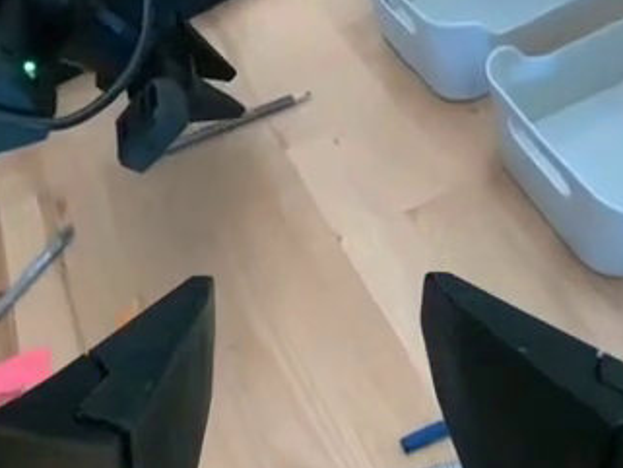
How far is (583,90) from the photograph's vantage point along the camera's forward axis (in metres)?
0.424

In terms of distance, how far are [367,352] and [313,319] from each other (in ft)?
0.132

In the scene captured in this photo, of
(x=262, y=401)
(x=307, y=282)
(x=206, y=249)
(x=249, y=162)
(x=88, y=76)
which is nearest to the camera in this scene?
(x=262, y=401)

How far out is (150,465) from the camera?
66 mm

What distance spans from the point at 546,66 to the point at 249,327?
0.249m

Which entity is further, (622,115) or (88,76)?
(88,76)

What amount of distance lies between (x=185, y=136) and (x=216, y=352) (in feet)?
0.626

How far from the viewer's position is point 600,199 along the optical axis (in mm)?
314

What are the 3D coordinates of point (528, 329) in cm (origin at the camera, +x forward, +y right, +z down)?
(8.6, 2.8, 1.2)

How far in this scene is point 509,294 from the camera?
15.14 inches

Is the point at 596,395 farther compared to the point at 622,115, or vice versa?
the point at 622,115

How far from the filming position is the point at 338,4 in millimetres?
556

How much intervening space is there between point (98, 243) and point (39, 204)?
0.262 ft

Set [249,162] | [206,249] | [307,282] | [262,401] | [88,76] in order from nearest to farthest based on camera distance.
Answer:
1. [262,401]
2. [307,282]
3. [206,249]
4. [249,162]
5. [88,76]

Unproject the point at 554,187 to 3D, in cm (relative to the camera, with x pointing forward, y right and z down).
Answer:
(36.1, 13.4, -2.7)

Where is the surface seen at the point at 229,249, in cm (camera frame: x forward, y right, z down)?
(44.2, -5.9, 1.1)

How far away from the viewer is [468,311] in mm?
91

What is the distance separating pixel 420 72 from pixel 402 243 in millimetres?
142

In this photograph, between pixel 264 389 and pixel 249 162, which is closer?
pixel 264 389

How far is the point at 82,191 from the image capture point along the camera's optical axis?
502 mm

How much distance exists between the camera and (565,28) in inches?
17.33

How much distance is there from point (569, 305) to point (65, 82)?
1.566ft

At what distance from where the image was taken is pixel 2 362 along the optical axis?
430 millimetres
